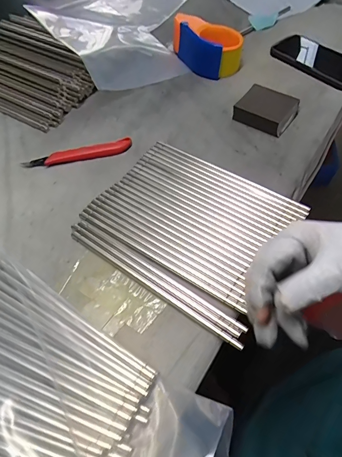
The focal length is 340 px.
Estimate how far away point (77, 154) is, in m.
0.478
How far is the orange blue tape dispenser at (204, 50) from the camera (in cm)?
59.9
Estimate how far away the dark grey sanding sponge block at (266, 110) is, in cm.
51.5
